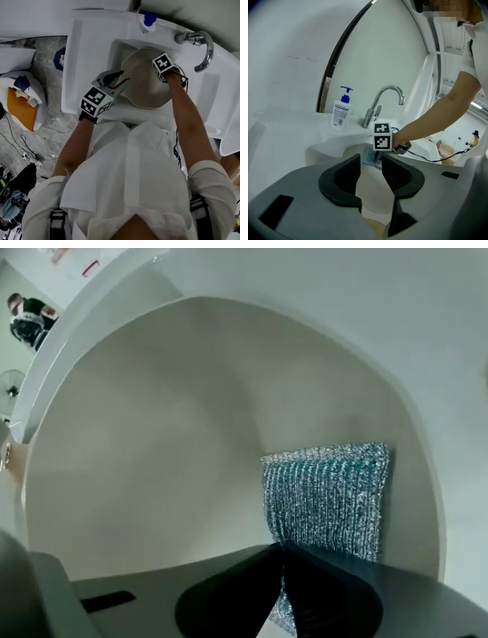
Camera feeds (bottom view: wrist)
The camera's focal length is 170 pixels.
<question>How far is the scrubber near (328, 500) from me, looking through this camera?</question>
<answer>Estimated at 3.5 inches.</answer>
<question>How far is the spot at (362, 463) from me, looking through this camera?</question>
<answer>Estimated at 3.1 inches.</answer>
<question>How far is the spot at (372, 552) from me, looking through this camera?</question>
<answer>Estimated at 2.8 inches.</answer>
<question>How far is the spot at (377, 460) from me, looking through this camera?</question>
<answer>Estimated at 2.8 inches.</answer>
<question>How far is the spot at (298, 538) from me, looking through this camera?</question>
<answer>Estimated at 3.9 inches.</answer>
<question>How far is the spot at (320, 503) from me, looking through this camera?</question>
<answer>Estimated at 3.6 inches.</answer>
